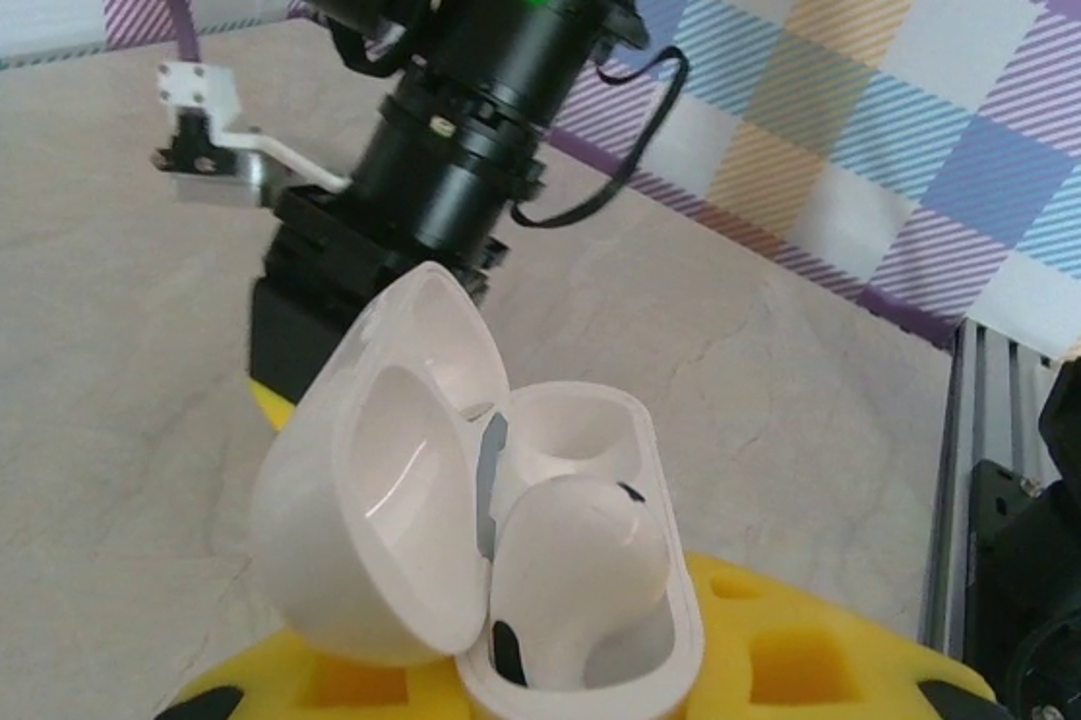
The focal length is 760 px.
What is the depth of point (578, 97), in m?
0.771
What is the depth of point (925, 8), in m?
0.605
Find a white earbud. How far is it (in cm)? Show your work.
Pixel: (584, 564)
Edge pixels: (493, 583), (665, 583)
Size in pixels = 665 - 493 = 172 px
Physical size: about 1.4 cm
Depth = focal length * physical size / size in pixels = 760 * 1.4 / 172 = 6.2 cm
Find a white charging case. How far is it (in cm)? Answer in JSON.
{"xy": [394, 475], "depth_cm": 6.6}
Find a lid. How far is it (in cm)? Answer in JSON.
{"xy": [372, 544], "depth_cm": 5.1}
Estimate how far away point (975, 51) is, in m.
0.603
